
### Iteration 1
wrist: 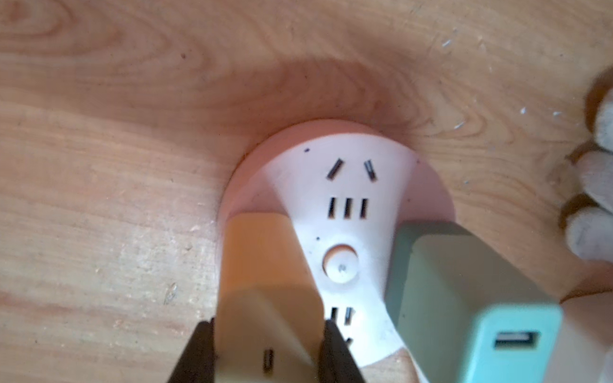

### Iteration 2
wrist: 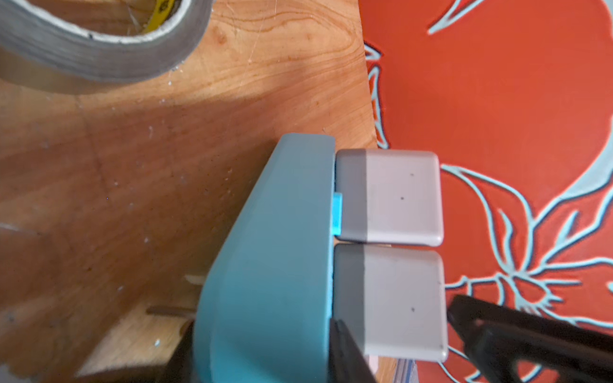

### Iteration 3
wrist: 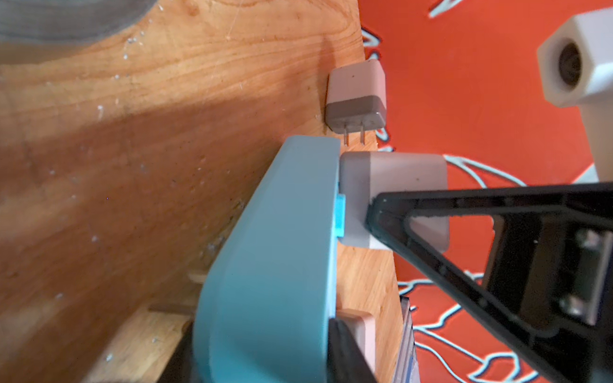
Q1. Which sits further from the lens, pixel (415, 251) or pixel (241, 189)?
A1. Looks like pixel (415, 251).

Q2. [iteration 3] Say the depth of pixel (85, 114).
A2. Roughly 7.8 centimetres.

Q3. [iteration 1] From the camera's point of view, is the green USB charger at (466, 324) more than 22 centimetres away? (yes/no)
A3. No

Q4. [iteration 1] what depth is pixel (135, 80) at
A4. 11.5 centimetres, roughly.

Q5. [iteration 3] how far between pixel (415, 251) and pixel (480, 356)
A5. It's about 46.2 centimetres.

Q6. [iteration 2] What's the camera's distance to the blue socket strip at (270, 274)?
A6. Looks like 8.3 centimetres.

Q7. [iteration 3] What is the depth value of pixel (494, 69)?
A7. Somewhere near 39.6 centimetres.

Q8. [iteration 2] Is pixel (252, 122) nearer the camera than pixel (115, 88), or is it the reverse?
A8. Pixel (115, 88) is in front.

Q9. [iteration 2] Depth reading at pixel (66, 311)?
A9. Close to 8.0 centimetres.

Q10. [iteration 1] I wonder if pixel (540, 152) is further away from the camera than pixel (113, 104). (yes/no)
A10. Yes

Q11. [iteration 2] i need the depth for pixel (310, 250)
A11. I'd estimate 9.2 centimetres.

